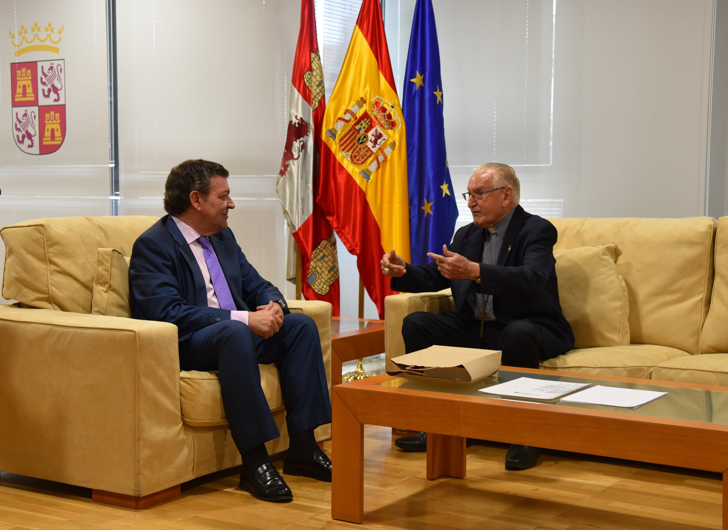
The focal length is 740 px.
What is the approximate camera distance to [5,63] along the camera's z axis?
202 inches

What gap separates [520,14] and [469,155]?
797mm

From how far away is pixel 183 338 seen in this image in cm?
231

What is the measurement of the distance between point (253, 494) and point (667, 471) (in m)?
1.35

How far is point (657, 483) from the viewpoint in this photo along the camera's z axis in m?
2.32

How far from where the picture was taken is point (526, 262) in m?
2.67

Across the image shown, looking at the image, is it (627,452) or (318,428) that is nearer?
(627,452)

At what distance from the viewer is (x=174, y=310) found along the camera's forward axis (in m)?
2.30

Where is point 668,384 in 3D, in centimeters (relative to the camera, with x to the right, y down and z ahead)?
(81, 31, 196)

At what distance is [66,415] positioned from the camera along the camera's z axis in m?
2.16

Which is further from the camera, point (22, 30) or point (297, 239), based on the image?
point (22, 30)

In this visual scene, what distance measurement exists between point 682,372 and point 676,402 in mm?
750

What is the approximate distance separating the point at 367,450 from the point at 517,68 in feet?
7.58

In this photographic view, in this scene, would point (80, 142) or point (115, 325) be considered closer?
point (115, 325)

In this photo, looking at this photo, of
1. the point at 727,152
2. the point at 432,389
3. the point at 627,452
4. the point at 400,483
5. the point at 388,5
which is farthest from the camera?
the point at 388,5

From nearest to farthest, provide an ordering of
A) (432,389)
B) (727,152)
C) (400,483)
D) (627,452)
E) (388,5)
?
(627,452) → (432,389) → (400,483) → (727,152) → (388,5)

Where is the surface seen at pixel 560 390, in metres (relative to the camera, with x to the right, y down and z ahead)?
(0.49, 0.31, 1.84)

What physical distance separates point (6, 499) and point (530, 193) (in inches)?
112

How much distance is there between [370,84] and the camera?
387 centimetres

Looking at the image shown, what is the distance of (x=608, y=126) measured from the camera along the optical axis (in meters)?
3.73

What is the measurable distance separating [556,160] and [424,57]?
87cm

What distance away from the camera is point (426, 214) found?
3.83 metres

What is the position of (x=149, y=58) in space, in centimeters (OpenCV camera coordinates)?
(-132, -127, 456)
